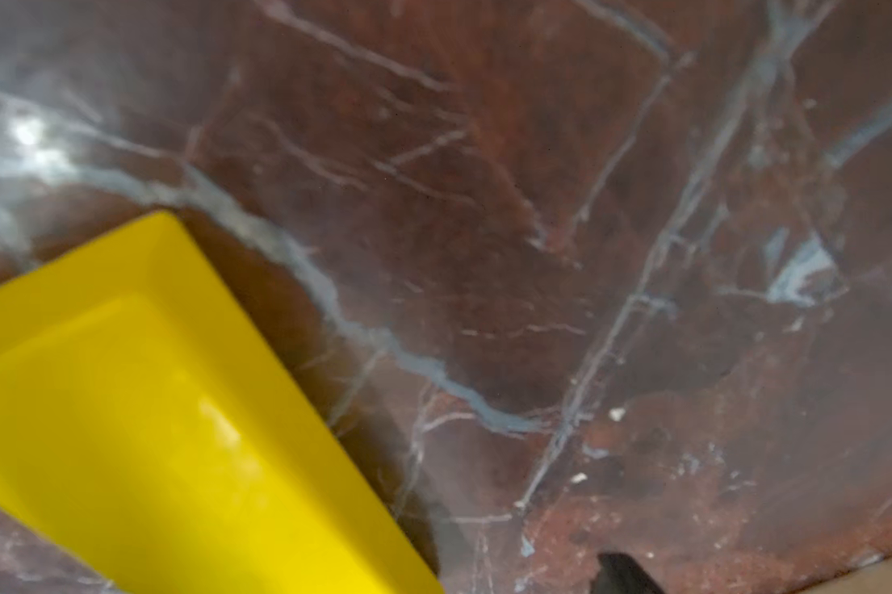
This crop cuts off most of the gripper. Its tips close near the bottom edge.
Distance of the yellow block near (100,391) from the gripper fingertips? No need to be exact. About 7 cm
